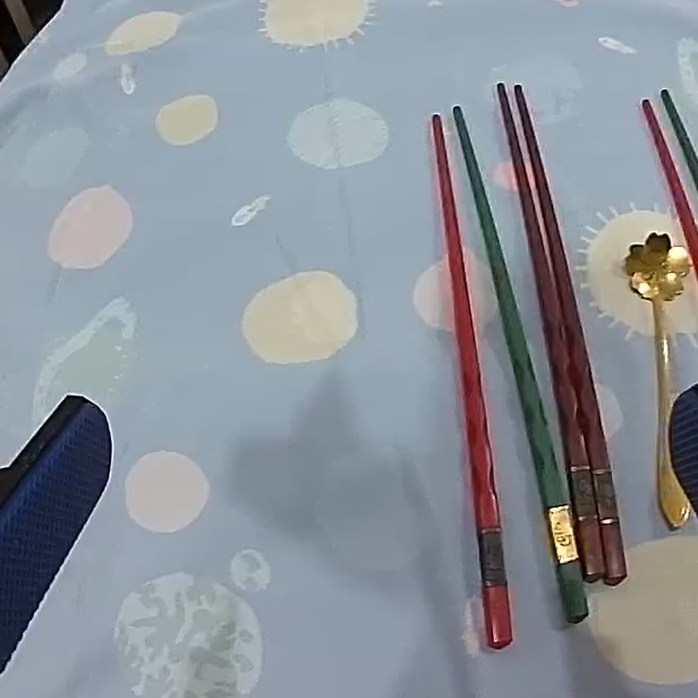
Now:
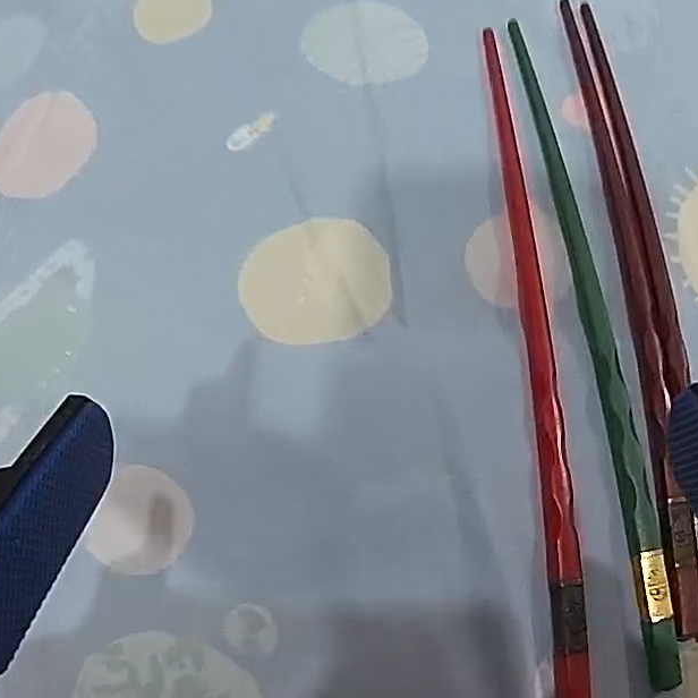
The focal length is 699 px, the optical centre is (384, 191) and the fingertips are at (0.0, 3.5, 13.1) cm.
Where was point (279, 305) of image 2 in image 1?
[272, 336]
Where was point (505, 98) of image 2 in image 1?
[448, 169]
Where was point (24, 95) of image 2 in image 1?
[74, 190]
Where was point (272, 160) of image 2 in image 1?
[266, 231]
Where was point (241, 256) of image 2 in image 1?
[245, 303]
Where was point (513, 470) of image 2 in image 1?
[448, 449]
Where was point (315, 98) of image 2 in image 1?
[299, 181]
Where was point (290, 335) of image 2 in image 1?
[280, 357]
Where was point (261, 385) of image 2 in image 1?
[257, 393]
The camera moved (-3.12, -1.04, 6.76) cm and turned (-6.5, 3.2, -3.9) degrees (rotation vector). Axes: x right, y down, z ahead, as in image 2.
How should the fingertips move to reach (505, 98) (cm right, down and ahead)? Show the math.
In image 1: (448, 169)
Lens distortion: small
Corrected for the turn = (448, 169) rotated by (6.5, -3.2, 3.9) degrees = (413, 92)
Parallax in x = 413 - 505 = -92 px
Pixels from centre = 413 - 384 = 29 px
Depth = (focal length * move right - pixels from centre * move ahead) / parallax = (699 * (-3.12) - 29 * 6.76) / (-92) = (-2180.88 - 196.04) / (-92) = -2376.92 / (-92) = 25.8 cm
Right of the camera = (x - centre x) * depth / focal length = (505 - 384) * 25.8 / 699 = 4.5 cm
Down from the camera = (y - centre y) * depth / focal length = (98 - 191) * 25.8 / 699 = -3.4 cm
Offset = (right, down, depth) - fingertips = (4.5, -3.4, 25.8) - (0.0, 3.5, 13.1) = (4.5, -6.9, 12.7) cm
Between the fingers? no
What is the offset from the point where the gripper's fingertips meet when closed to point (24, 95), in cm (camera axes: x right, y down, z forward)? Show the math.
In image 1: (74, 190)
Lens distortion: too large to triangulate
Depth by eye ≈ 24.8 cm
Right of the camera ≈ -14.2 cm
Down from the camera ≈ -3.8 cm
Offset = (right, down, depth) - fingertips = (-14.2, -3.8, 24.8) - (0.0, 3.5, 13.1) = (-14.2, -7.3, 11.7) cm
Between the fingers? no
